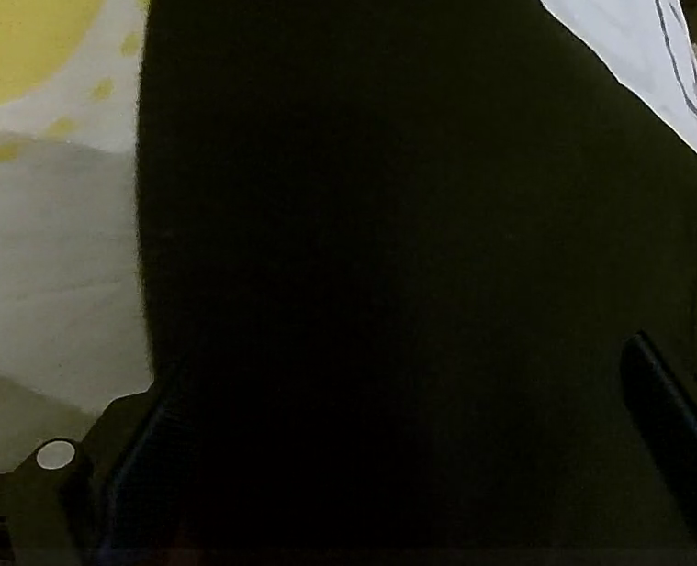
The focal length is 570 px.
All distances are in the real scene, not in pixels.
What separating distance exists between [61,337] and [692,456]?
0.344 ft

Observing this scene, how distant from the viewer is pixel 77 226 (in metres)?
0.092

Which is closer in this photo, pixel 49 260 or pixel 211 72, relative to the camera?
pixel 49 260

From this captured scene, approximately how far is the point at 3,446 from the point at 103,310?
3.1 centimetres

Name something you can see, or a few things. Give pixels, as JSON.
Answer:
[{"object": "black pants", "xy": [381, 142]}]

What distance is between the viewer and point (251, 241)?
11.3 centimetres

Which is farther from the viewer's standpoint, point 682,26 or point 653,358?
point 682,26

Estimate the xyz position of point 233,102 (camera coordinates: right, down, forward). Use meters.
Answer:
(-0.025, -0.037, 0.113)

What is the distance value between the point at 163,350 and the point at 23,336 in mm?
27

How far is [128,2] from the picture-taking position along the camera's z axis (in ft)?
0.329

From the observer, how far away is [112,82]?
0.322ft

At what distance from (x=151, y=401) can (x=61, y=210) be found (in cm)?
3.6

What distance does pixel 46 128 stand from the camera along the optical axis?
0.089m

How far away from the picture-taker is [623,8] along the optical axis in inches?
16.67

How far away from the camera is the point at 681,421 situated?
0.080 metres

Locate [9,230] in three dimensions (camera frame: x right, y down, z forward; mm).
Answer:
(-58, -6, 83)

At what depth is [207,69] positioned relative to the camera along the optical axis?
0.360ft
